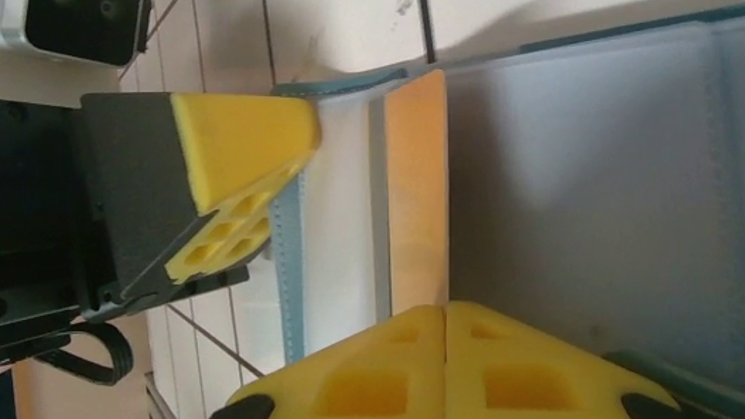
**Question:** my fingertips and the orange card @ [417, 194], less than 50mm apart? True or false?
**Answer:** True.

